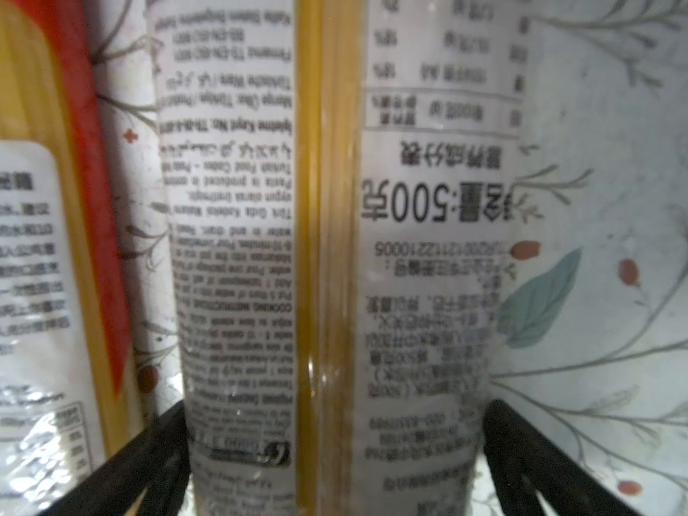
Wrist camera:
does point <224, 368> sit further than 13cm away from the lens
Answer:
No
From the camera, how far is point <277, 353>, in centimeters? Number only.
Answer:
6.9
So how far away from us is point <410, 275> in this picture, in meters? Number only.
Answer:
0.064
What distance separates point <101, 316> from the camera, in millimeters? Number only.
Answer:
81
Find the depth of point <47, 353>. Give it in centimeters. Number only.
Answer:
7.4
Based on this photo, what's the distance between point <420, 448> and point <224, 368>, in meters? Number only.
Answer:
0.051
